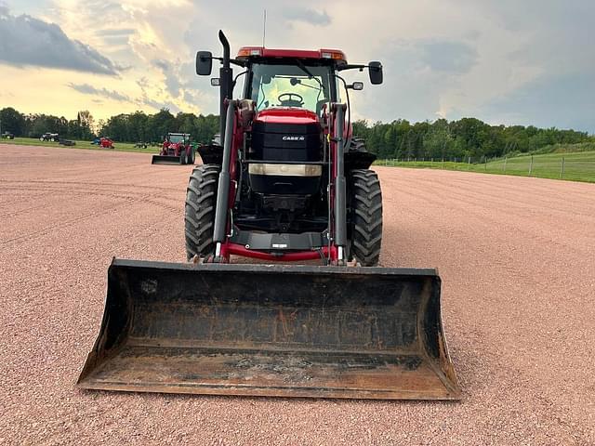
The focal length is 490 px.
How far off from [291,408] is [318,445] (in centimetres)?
35

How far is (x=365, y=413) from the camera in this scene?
2.66 metres

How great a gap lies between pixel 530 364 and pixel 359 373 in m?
1.26

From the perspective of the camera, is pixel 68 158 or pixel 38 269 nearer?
pixel 38 269

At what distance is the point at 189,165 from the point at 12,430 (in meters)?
27.3

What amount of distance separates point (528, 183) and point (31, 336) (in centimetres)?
2323

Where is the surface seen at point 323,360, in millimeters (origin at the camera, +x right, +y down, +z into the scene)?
(167, 864, 3096)

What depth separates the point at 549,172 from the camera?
103 feet

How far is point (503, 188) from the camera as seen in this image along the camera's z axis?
770 inches

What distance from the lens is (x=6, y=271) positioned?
5.00m

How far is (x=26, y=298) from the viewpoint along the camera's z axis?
4.23 metres

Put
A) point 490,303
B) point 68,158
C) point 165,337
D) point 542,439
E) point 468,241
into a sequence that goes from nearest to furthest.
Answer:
point 542,439 < point 165,337 < point 490,303 < point 468,241 < point 68,158

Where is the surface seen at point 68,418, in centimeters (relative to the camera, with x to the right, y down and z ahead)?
(-117, 100, 250)

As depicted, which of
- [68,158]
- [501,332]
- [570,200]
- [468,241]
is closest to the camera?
[501,332]

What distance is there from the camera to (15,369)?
298 cm

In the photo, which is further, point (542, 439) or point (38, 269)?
point (38, 269)

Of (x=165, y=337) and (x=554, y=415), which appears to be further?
(x=165, y=337)

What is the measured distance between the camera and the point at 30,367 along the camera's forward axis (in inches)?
118

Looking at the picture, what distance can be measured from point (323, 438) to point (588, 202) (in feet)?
48.6

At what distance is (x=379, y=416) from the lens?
8.64 feet

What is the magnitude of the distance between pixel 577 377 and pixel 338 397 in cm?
162

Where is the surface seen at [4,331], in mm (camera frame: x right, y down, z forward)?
(-2102, 776, 3521)

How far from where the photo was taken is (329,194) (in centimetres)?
444
